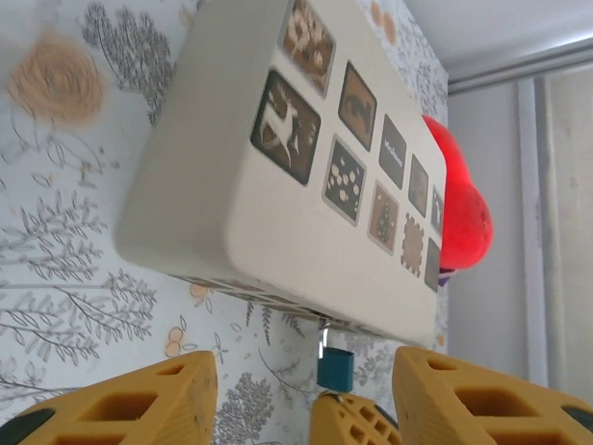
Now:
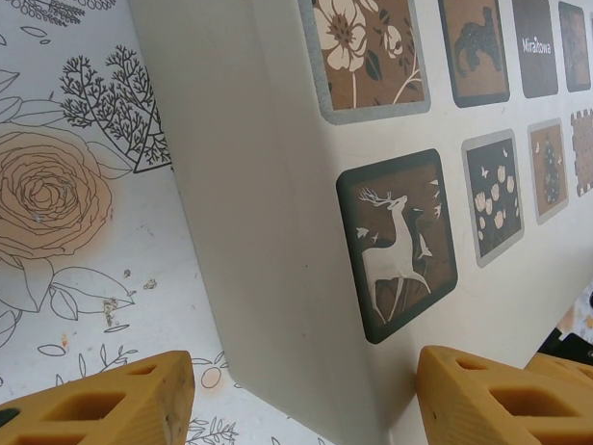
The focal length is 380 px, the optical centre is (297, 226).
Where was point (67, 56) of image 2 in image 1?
[93, 0]
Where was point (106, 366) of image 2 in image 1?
[75, 208]
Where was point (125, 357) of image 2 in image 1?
[88, 208]
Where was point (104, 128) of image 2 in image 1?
[106, 55]
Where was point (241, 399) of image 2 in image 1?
[162, 275]
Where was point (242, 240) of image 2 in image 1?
[191, 131]
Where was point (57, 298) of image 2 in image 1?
[52, 147]
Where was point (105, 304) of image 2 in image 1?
[82, 165]
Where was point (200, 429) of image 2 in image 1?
[129, 283]
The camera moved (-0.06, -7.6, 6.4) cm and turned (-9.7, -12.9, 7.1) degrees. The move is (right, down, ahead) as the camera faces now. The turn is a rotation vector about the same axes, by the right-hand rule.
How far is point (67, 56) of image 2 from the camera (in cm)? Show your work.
In image 1: (93, 0)
Lens distortion: small
Without the rotation = (93, 0) rotated by (9.7, 12.9, -7.1) degrees = (147, -44)
Parallax in y = -44 - 56 = -100 px
Pixels from centre = -44 - 226 = -270 px
Depth = (focal length × move down - pixels from centre × move ahead) / parallax = (380 × (-7.6) - (-270) × 6.4) / (-100) = (-2888 - (-1728)) / (-100) = -1160 / (-100) = 11.6 cm
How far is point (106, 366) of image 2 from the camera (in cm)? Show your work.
In image 1: (75, 208)
Lens distortion: small
Without the rotation = (75, 208) rotated by (9.7, 12.9, -7.1) degrees = (171, 168)
Parallax in y = 168 - 366 = -198 px
Pixels from centre = 168 - 226 = -58 px
Depth = (focal length × move down - pixels from centre × move ahead) / parallax = (380 × (-7.6) - (-58) × 6.4) / (-198) = (-2888 - (-371.2)) / (-198) = -2516.8 / (-198) = 12.7 cm
